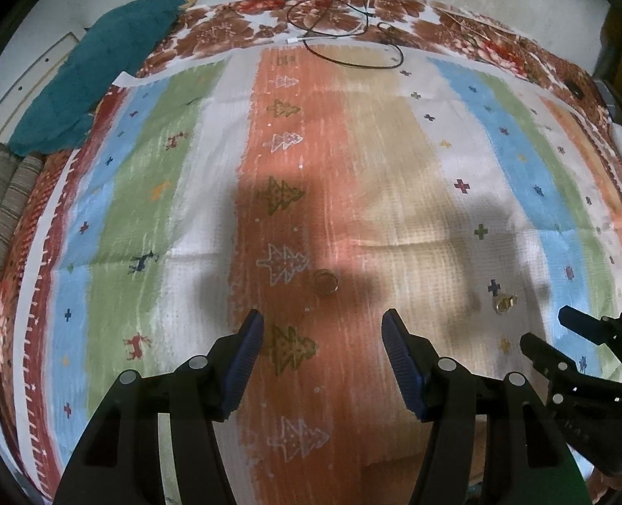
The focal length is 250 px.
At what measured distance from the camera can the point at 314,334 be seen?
0.590ft

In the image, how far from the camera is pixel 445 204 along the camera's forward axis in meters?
0.222

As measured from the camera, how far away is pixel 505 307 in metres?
0.180

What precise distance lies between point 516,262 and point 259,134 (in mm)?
307

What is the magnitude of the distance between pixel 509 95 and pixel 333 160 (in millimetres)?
459

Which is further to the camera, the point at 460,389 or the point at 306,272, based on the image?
the point at 306,272

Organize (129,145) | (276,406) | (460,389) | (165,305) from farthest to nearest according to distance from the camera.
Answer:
1. (129,145)
2. (165,305)
3. (276,406)
4. (460,389)

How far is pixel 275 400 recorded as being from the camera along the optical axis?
0.516 ft

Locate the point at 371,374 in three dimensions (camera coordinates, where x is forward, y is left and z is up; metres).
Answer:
(0.167, -0.044, -0.090)

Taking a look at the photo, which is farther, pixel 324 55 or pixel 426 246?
pixel 324 55

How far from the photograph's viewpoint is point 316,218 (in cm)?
21.8

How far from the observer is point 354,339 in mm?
178

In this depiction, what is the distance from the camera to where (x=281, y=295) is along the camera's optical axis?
192mm

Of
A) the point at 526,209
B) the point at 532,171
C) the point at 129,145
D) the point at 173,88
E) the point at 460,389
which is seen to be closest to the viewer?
the point at 460,389

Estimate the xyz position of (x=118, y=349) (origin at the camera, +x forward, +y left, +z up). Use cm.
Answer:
(17.3, 18.1, -9.0)

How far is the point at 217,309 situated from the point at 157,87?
1.462 ft

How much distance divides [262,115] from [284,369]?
0.271 m

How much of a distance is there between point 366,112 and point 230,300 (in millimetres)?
261

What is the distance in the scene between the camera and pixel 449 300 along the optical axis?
188 millimetres

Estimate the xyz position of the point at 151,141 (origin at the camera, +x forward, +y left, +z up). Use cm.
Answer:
(27.1, 21.9, 15.0)

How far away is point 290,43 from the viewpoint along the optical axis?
35.8 cm

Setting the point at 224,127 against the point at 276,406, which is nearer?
the point at 276,406

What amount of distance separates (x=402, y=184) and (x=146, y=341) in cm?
27.9
